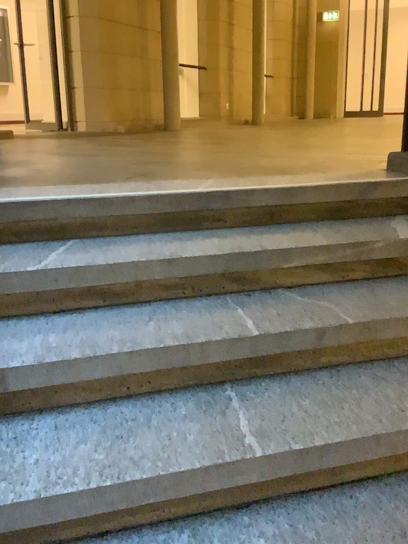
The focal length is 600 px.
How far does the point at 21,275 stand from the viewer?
5.73ft

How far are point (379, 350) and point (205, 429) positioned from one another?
0.63 metres

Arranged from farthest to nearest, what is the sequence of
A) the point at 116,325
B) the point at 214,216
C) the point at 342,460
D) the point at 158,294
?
the point at 214,216 → the point at 158,294 → the point at 116,325 → the point at 342,460

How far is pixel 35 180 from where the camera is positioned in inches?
95.3

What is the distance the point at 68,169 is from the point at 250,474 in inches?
72.7

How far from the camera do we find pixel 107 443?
4.61 ft

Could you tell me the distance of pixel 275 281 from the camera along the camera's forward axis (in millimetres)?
1993

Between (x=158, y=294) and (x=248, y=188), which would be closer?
(x=158, y=294)

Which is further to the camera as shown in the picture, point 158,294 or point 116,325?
point 158,294

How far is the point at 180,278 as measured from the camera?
1.91m

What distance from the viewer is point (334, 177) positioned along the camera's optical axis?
2.47 meters

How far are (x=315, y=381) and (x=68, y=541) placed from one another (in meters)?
0.76

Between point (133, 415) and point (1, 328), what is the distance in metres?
0.47

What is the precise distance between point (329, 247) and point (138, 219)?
0.68 m

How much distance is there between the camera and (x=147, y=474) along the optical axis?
130cm

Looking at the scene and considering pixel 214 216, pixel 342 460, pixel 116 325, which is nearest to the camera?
pixel 342 460

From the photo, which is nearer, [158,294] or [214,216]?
[158,294]

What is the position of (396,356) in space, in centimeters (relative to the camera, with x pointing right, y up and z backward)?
(59, -26, -182)

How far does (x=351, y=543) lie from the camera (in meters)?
1.29

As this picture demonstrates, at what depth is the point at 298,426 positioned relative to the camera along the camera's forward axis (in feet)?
4.77

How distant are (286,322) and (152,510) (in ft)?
2.04

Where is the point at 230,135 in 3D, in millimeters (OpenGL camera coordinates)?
(223, 1126, -4864)

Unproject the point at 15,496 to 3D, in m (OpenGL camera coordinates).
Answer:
(-0.38, -0.45, -1.23)
